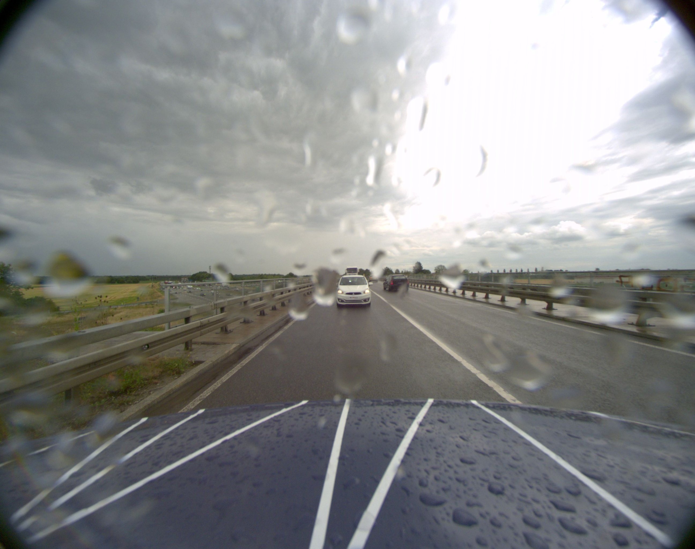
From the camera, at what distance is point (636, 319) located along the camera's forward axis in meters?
5.71

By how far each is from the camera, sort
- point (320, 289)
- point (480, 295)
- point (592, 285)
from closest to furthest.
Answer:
point (592, 285) → point (480, 295) → point (320, 289)

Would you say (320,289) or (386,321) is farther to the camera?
(320,289)

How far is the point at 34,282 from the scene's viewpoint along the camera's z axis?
6266 centimetres

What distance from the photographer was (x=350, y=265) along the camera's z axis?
2079 inches

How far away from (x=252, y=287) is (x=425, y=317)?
7.13 metres

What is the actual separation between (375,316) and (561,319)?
5.71 meters

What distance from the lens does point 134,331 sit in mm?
3715

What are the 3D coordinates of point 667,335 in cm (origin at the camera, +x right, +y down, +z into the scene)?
(701, 127, 537)

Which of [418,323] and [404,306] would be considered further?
[404,306]

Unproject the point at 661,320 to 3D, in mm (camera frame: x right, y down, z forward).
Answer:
(6638, 914, 5187)

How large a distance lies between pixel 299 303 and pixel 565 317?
11162 mm

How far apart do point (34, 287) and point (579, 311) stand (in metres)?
108

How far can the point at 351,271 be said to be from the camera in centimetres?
5448

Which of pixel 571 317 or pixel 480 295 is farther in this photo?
pixel 480 295

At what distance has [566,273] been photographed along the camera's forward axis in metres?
11.4

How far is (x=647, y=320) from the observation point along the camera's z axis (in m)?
5.45

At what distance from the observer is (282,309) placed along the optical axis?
11271mm

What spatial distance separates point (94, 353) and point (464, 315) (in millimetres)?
9548

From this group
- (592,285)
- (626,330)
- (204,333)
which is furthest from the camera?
(592,285)

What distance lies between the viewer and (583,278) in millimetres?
10662

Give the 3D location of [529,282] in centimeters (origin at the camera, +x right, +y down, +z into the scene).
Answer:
(1034, 32, 1394)

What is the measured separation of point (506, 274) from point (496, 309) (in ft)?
25.2
